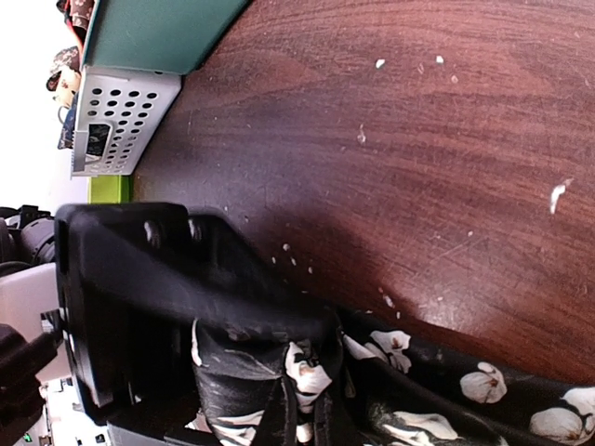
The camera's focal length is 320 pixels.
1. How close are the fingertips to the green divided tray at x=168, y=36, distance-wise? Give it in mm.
Approx. 198 mm.
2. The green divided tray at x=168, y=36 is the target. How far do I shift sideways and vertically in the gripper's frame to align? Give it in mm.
Left 83 mm / up 127 mm.
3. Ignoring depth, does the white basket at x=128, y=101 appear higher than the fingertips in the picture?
Yes.
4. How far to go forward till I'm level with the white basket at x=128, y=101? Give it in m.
Approx. 0.176 m.
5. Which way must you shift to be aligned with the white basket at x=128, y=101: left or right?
Left.
